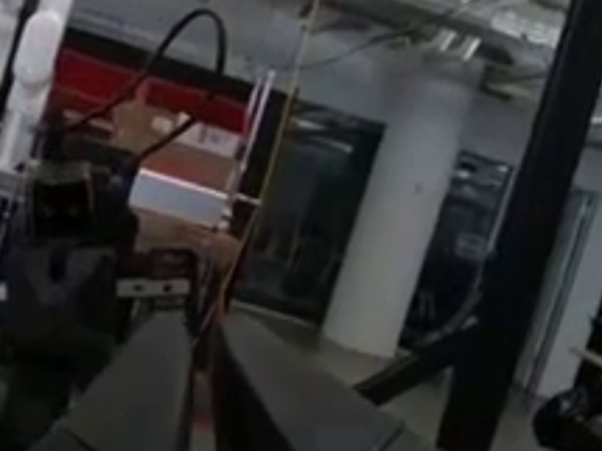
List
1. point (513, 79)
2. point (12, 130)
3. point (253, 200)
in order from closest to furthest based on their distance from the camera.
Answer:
point (12, 130) → point (253, 200) → point (513, 79)

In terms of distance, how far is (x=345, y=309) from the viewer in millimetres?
4902

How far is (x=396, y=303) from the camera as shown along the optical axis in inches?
193.70

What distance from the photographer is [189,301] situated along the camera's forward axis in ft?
2.005

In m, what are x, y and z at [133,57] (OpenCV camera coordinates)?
(-0.871, -0.868, 4.602)

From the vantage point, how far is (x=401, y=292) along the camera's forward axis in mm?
4926

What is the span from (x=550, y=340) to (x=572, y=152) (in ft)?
14.072

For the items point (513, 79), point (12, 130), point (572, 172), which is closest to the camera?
point (572, 172)

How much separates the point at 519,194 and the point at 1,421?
1.564 ft

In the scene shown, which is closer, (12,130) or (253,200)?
(12,130)

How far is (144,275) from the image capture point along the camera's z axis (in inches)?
24.27

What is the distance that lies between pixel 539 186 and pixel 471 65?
14.563ft

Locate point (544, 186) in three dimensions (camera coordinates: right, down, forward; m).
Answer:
(0.195, -0.033, 0.794)

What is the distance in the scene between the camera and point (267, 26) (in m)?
4.847

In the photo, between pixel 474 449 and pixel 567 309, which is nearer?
pixel 474 449

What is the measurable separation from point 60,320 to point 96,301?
3.0 cm

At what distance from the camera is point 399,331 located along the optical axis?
16.150 feet

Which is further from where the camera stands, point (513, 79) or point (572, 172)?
point (513, 79)

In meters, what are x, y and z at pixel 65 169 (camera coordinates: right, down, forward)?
(-0.163, -0.039, 0.611)

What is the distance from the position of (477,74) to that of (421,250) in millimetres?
1005

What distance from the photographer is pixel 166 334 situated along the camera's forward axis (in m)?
0.098

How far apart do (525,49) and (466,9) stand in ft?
1.222

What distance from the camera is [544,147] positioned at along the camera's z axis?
2.605 ft
